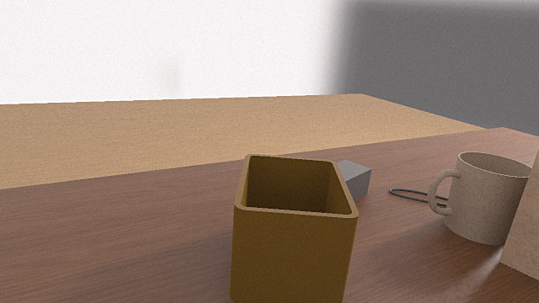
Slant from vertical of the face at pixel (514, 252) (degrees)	0
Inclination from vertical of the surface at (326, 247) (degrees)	0
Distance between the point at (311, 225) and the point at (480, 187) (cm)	27.8
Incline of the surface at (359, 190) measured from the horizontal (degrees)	90
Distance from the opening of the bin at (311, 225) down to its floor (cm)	9.5
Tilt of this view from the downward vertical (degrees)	70
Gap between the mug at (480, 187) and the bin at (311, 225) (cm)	14.8
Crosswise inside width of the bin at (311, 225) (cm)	10.0
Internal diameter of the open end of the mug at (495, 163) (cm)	8.8
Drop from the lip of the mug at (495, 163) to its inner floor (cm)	9.8
